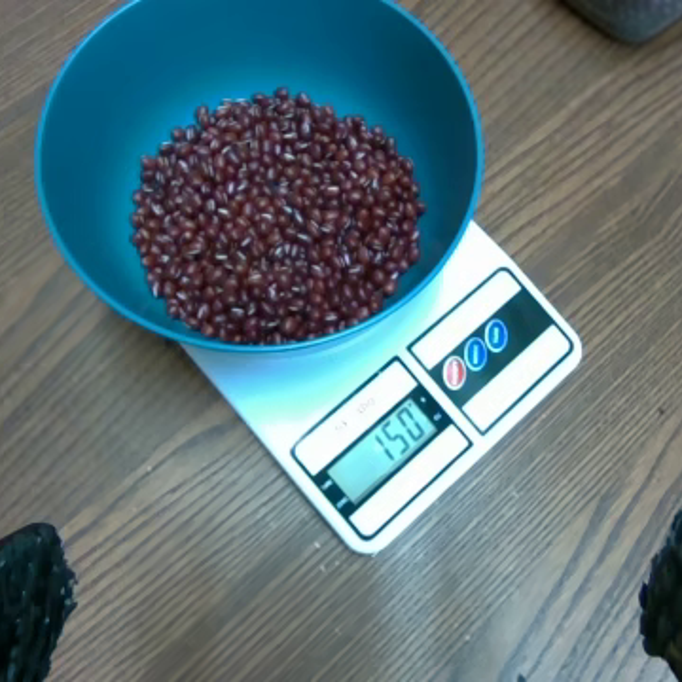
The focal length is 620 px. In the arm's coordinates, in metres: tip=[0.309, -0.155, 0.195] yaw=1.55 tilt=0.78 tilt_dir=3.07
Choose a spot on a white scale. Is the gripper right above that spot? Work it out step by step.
White scale: at (377, 410)
Going straight down, the gripper lands at: (345, 551)
Error right in the image ~ 0.014 m
Error up in the image ~ 0.063 m
Image right, in the arm's axes = (cos(yaw), sin(yaw)) = (cos(1.55), sin(1.55)) = (0.021, 1.000)
Image up, in the arm's axes = (-sin(yaw), cos(yaw)) = (-1.000, 0.021)
Move = error right * image right + error up * image up = 0.014 * (0.021, 1.000) + 0.063 * (-1.000, 0.021) = (-0.063, 0.015) m
Goal = tip + move = (0.309, -0.155) + (-0.063, 0.015) = (0.246, -0.140) m
Distance to move = sqrt((-0.063)**2 + 0.015**2) = 0.065 m
Lined up (within 0.02 m)? 0.065 >= 0.02, so no
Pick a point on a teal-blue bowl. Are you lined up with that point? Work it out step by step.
Teal-blue bowl: at (175, 55)
Going straight down, the gripper lands at: (345, 551)
Error right in the image ~ -0.080 m
Error up in the image ~ 0.208 m
Image right, in the arm's axes = (cos(yaw), sin(yaw)) = (cos(1.55), sin(1.55)) = (0.021, 1.000)
Image up, in the arm's axes = (-sin(yaw), cos(yaw)) = (-1.000, 0.021)
Move = error right * image right + error up * image up = -0.080 * (0.021, 1.000) + 0.208 * (-1.000, 0.021) = (-0.210, -0.076) m
Goal = tip + move = (0.309, -0.155) + (-0.210, -0.076) = (0.099, -0.231) m
Distance to move = sqrt((-0.210)**2 + (-0.076)**2) = 0.223 m
Lined up (within 0.02 m)? 0.223 >= 0.02, so no
